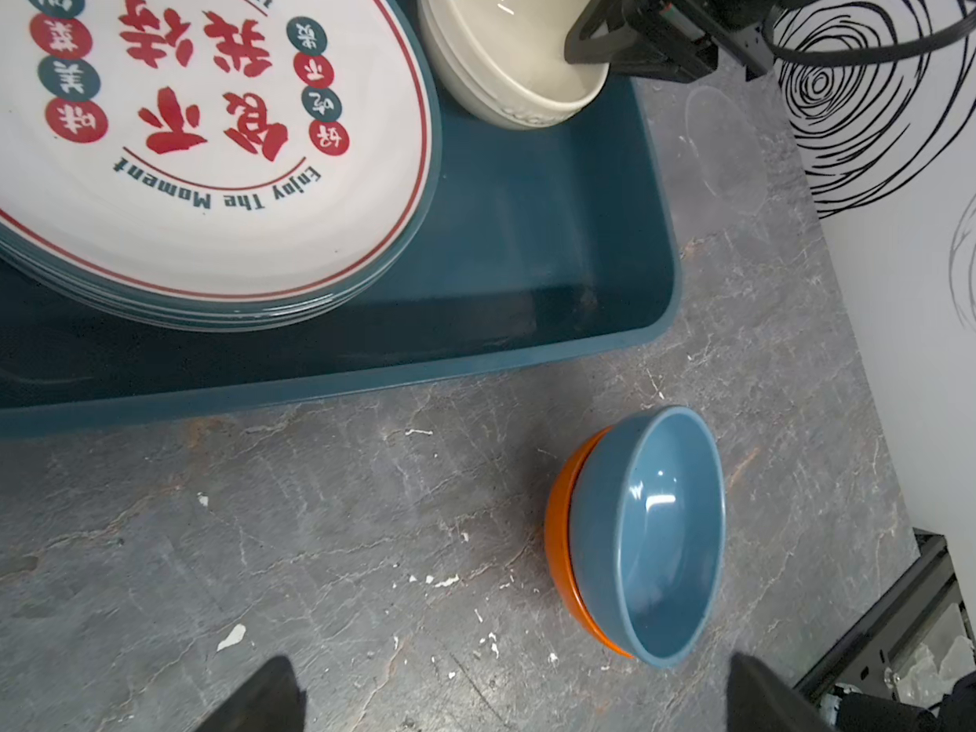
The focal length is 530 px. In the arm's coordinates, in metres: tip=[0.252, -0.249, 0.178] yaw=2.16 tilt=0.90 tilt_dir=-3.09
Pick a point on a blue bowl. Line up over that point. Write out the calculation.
Blue bowl: at (649, 496)
Where the gripper would land: (298, 596)
Error right in the image ≈ 0.181 m
Error up in the image ≈ 0.045 m
Image right, in the arm's axes = (cos(yaw), sin(yaw)) = (cos(2.16), sin(2.16)) = (-0.556, 0.831)
Image up, in the arm's axes = (-sin(yaw), cos(yaw)) = (-0.831, -0.556)
Move = error right × image right + error up × image up = 0.181 × (-0.556, 0.831) + 0.045 × (-0.831, -0.556) = (-0.138, 0.125) m
Goal = tip + move = (0.252, -0.249) + (-0.138, 0.125) = (0.114, -0.124) m
Distance to move = √((-0.138)² + 0.125²) = 0.186 m
Lined up before the move (within 0.02 m)? 0.186 ≥ 0.02, so no
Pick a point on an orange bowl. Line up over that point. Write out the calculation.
Orange bowl: at (555, 529)
Where the gripper would land: (298, 596)
Error right in the image ≈ 0.109 m
Error up in the image ≈ 0.026 m
Image right, in the arm's axes = (cos(yaw), sin(yaw)) = (cos(2.16), sin(2.16)) = (-0.556, 0.831)
Image up, in the arm's axes = (-sin(yaw), cos(yaw)) = (-0.831, -0.556)
Move = error right × image right + error up × image up = 0.109 × (-0.556, 0.831) + 0.026 × (-0.831, -0.556) = (-0.082, 0.076) m
Goal = tip + move = (0.252, -0.249) + (-0.082, 0.076) = (0.170, -0.173) m
Distance to move = √((-0.082)² + 0.076²) = 0.112 m
Lined up before the move (within 0.02 m)? 0.112 ≥ 0.02, so no
